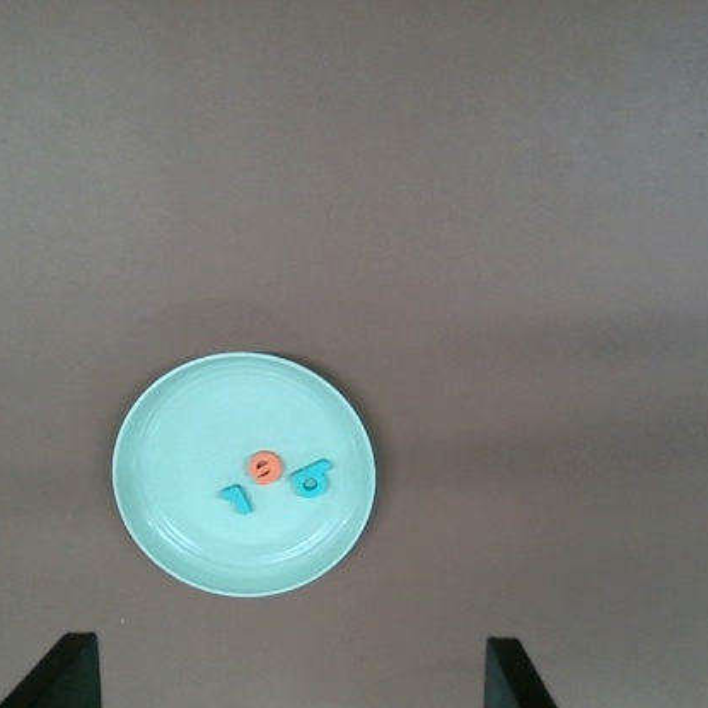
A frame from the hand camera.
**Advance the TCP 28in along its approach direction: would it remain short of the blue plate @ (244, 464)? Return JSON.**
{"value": false}

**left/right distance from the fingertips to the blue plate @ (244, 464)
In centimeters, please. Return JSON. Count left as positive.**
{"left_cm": 6.2}

